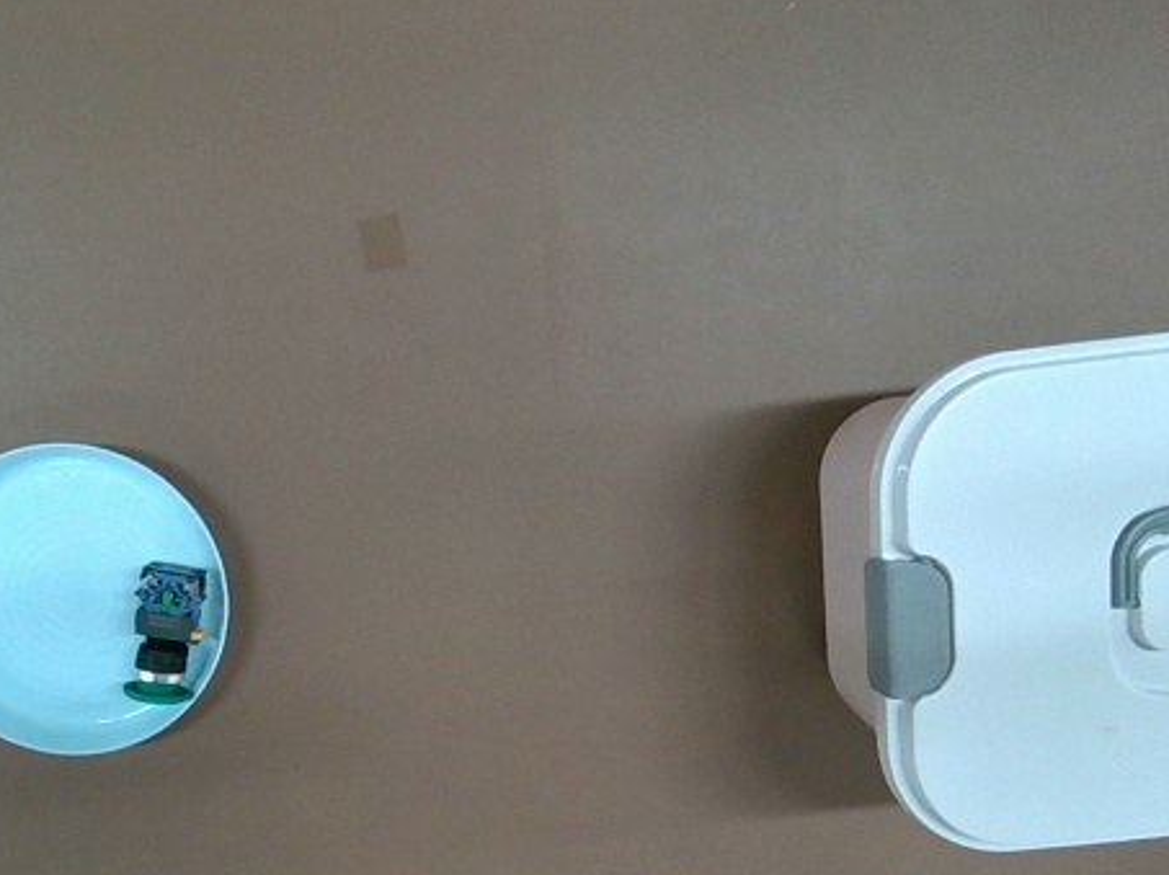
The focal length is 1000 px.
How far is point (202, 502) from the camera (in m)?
0.590
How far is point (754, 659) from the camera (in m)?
0.613
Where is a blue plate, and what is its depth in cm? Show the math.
Pixel: (32, 551)
Opposite edges: (68, 445), (68, 754)
Apparent span = 754 - 445 = 309 px
Real span ≈ 18.3 cm
Depth = focal length · real span / apparent span = 1000 · 18.3 / 309 = 59.2 cm
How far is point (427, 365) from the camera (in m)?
0.581
